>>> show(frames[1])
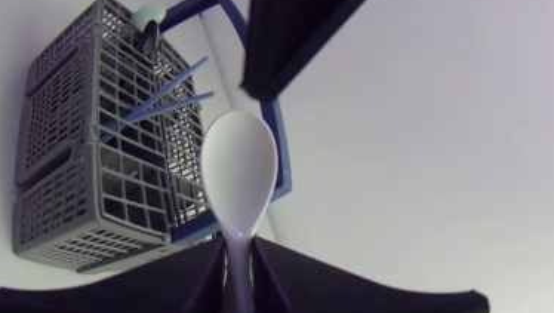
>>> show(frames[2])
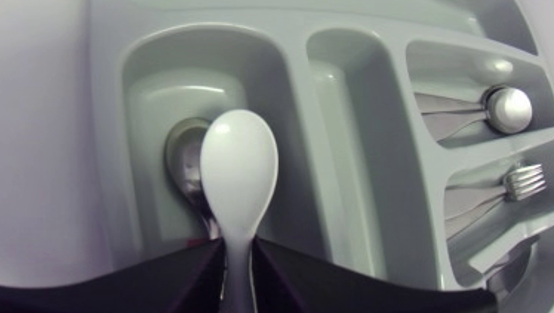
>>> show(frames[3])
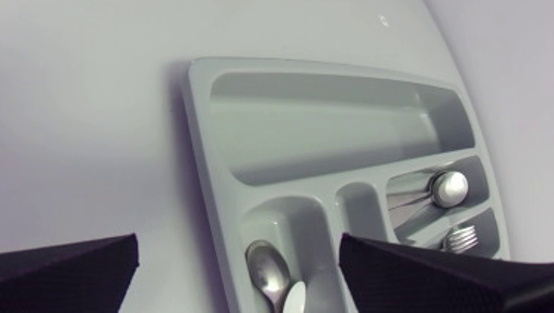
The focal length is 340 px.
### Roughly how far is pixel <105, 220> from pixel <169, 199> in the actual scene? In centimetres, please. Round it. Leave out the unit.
4

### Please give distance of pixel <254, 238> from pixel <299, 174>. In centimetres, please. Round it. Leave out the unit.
7

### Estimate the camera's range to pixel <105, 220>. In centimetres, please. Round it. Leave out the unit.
16

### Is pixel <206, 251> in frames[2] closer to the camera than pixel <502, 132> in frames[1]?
yes

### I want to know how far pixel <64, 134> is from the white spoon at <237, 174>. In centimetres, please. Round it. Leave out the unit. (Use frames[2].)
7

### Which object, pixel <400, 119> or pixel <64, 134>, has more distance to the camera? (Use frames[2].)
pixel <400, 119>

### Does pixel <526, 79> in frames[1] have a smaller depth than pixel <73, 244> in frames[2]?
no

